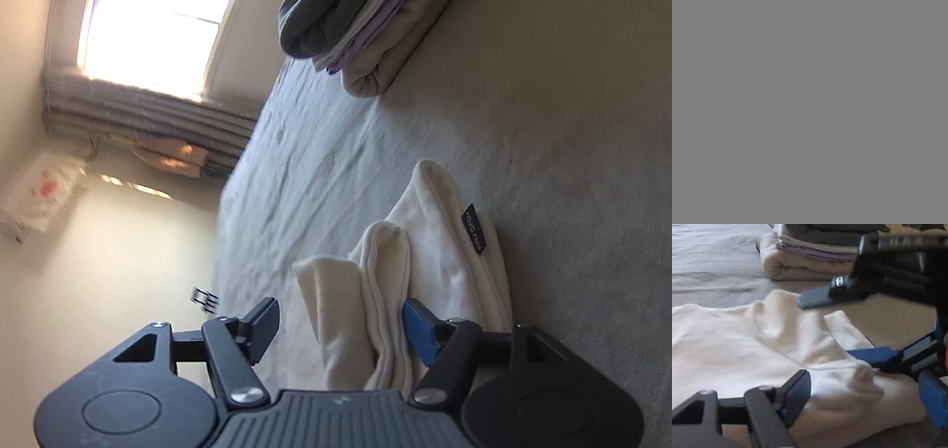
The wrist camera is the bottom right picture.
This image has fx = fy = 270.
### Compare pixel [684, 361] with pixel [903, 337]: which one is closer to the camera?
pixel [684, 361]

### Estimate the distance between the camera and the cream garment at [751, 345]. Answer in centimeters. No need to be exact. Digits only.
19

### How far away does pixel [680, 427] sit from the point where this was shot in centimeters? No need to be exact. Digits only.
7

### Camera distance of pixel [944, 444] in centimeters? No need to be exact. Digits only.
6

